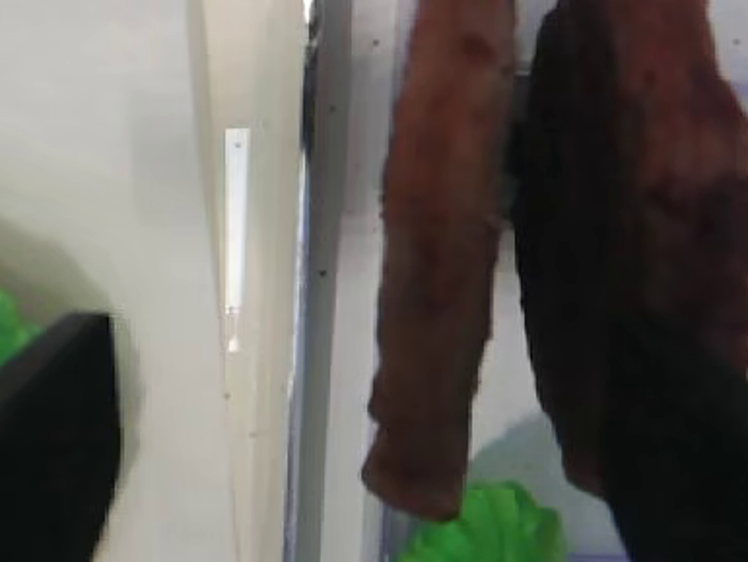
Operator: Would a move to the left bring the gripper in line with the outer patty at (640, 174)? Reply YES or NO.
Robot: NO
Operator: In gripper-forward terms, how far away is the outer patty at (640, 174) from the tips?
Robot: 0.011m
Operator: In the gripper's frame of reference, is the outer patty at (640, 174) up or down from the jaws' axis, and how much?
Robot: 0.023m up
